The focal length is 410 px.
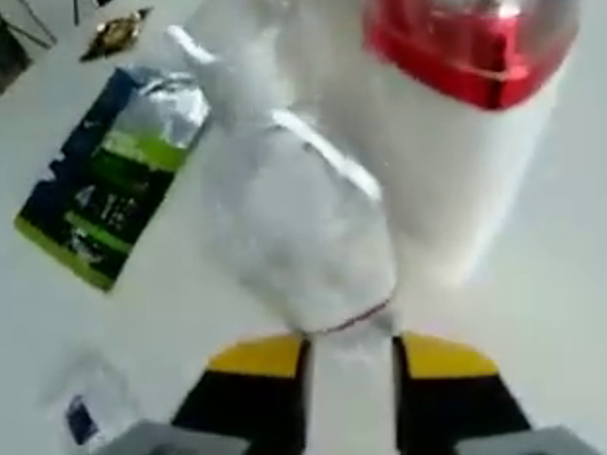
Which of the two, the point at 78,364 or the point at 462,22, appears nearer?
the point at 462,22

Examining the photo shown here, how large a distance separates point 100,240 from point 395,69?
0.202 meters

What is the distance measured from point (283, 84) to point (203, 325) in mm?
127

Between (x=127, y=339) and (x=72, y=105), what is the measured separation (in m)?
0.202

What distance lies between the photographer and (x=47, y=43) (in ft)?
4.663

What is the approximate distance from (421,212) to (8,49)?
2.628m

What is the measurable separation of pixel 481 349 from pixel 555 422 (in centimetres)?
4.8

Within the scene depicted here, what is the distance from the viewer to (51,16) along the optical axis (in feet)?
4.375

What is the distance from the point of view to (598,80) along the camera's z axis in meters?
0.185

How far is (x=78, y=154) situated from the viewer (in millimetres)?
248

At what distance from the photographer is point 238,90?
0.311 ft

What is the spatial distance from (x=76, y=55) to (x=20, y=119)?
0.082 meters

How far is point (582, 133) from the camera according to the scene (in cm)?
17.6

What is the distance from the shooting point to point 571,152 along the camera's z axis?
0.569 ft

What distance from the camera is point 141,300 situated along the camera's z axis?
0.196 m

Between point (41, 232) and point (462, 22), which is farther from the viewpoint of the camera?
point (41, 232)

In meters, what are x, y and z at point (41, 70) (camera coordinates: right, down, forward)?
(-0.269, -0.140, 0.326)

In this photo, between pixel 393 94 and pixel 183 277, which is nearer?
pixel 393 94

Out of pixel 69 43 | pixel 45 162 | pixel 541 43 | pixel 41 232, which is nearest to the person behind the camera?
pixel 541 43

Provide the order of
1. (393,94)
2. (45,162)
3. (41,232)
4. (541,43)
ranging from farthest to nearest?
1. (45,162)
2. (41,232)
3. (393,94)
4. (541,43)

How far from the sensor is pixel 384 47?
70 millimetres

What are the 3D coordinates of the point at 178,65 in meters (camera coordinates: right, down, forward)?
(-0.093, -0.113, 0.268)

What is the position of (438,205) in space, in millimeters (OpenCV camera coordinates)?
(35, -5, 100)
